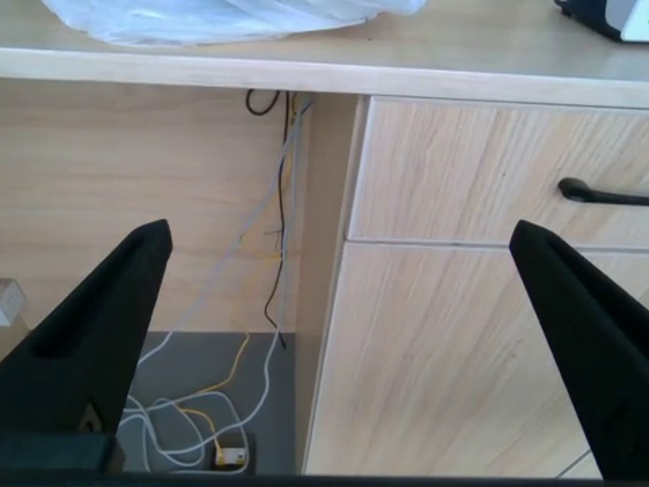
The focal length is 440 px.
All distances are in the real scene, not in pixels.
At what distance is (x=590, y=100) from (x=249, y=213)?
75.3 centimetres

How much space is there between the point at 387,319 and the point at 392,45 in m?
0.25

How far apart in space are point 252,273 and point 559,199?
0.83 m

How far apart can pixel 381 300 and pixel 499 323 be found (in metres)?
0.12

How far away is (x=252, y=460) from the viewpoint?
3.284 feet

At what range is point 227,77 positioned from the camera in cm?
23.8

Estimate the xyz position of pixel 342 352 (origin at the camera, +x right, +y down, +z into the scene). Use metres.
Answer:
(0.019, 0.117, 0.477)

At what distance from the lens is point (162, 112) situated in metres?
0.80

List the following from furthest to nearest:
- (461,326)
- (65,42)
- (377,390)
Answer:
(377,390) > (461,326) > (65,42)

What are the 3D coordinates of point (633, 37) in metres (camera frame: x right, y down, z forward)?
(0.214, -0.143, 0.318)

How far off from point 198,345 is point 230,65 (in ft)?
3.42

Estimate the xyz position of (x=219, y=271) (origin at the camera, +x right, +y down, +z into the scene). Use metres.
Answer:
(-0.255, 0.068, 1.067)

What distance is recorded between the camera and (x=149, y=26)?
234 millimetres

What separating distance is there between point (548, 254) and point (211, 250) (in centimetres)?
96.3

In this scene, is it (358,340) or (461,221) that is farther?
(358,340)

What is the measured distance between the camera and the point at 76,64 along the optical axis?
222 mm

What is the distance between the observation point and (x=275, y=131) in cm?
83.3

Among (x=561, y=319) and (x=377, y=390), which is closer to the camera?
(x=561, y=319)

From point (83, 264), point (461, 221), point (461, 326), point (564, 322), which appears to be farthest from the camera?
point (83, 264)

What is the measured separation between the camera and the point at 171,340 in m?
1.18

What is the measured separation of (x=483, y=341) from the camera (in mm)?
444

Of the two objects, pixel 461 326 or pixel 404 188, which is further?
pixel 461 326

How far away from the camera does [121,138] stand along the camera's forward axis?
828mm
